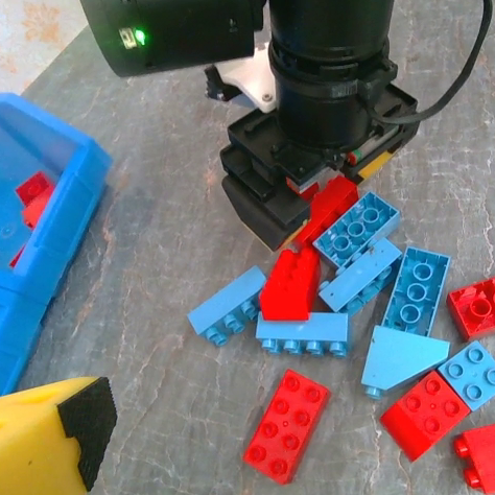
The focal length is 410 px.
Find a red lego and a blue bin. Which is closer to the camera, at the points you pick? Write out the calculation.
Red lego: at (276, 448), depth ≈ 25.9 cm
Blue bin: at (23, 140), depth ≈ 37.8 cm
Compare the depths: 25.9 < 37.8
Closer to the camera: red lego
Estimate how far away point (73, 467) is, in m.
0.079
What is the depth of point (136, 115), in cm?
46.8
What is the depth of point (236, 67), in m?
0.259
